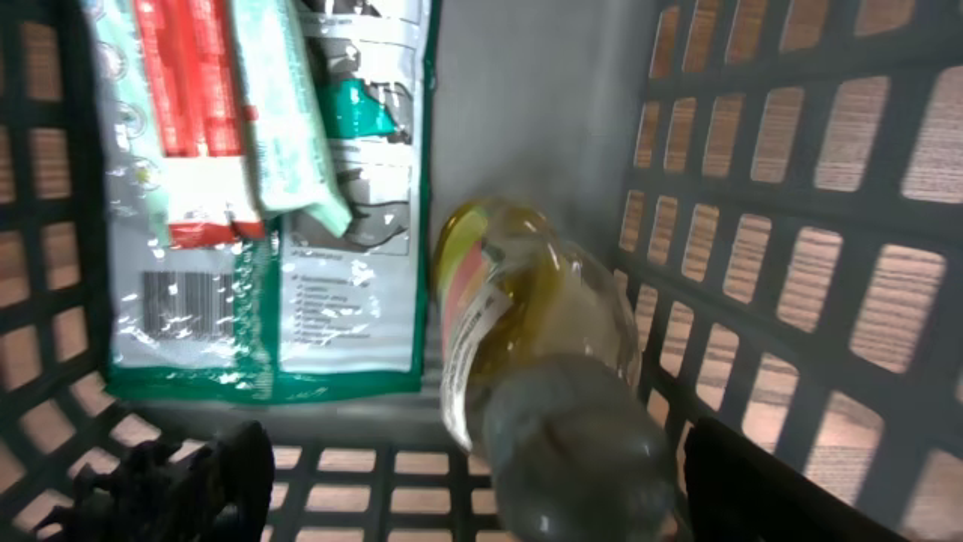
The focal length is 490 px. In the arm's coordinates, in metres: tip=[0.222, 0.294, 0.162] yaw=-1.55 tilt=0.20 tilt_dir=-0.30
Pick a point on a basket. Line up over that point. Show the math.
Basket: pixel (724, 133)
Spot straight below the gripper: (478, 444)
Error right in the picture ≈ 0.083 m
Error up in the picture ≈ 0.061 m
Picture right, in the arm's axes = (cos(yaw), sin(yaw)) = (cos(-1.55), sin(-1.55)) = (0.021, -1.000)
Picture up, in the arm's axes = (-sin(yaw), cos(yaw)) = (1.000, 0.021)
Move = error right * picture right + error up * picture up = 0.083 * (0.021, -1.000) + 0.061 * (1.000, 0.021) = (0.063, -0.082) m
Goal = tip + move = (0.222, 0.294) + (0.063, -0.082) = (0.285, 0.212) m
Length of the move = sqrt(0.063^2 + (-0.082)^2) = 0.103 m
Lined up already (within 0.02 m)? 0.103 >= 0.02, so no
